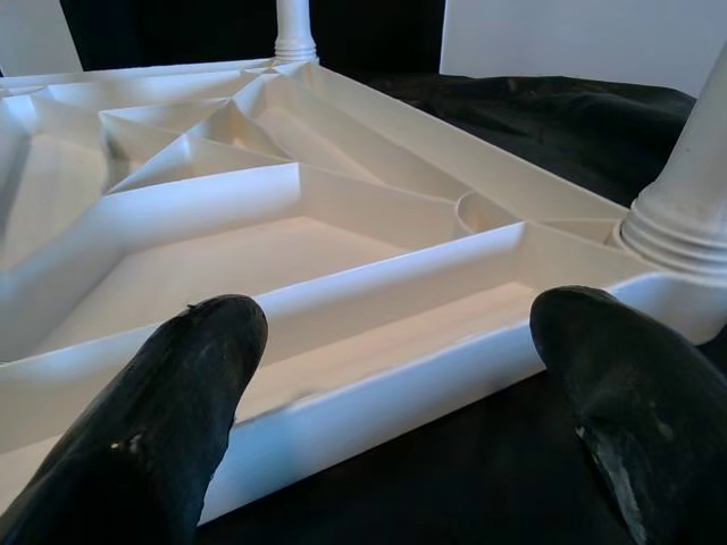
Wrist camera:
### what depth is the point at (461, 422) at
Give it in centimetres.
About 14.7 centimetres from the camera.

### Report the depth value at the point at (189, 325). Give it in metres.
I'd estimate 0.076 metres.

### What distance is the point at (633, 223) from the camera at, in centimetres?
That's 17.1 centimetres.

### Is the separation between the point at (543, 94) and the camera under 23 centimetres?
No.

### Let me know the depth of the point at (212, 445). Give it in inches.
It's about 2.9 inches away.

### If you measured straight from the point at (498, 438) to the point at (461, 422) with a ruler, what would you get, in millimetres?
Somewhere around 12 millimetres.

